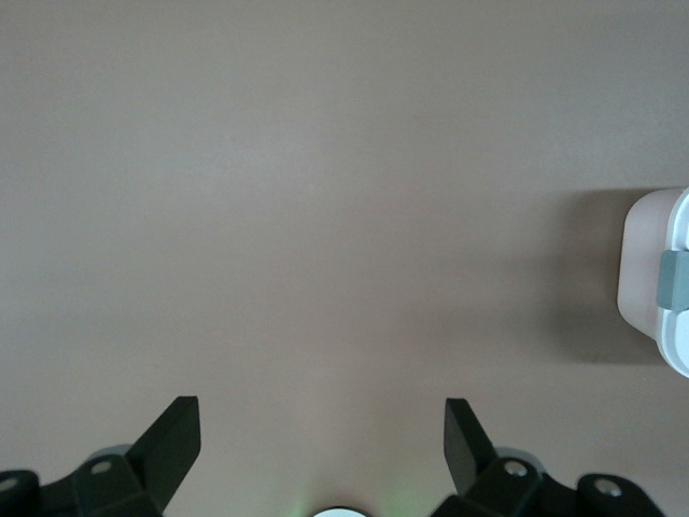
The surface at (38,140) appears at a camera distance of 63.3 centimeters.
From the viewpoint of this photo, the surface at (601,124) is 57.5 centimeters away.
The depth of the surface at (454,207) is 60.5 centimeters.
The distance between the lens and the surface at (100,403) is 69.3 centimeters.
Along the camera's viewing axis, the surface at (261,409) is 67.4 centimeters out.
The distance from the camera to the surface at (331,43) is 58.3 centimeters.
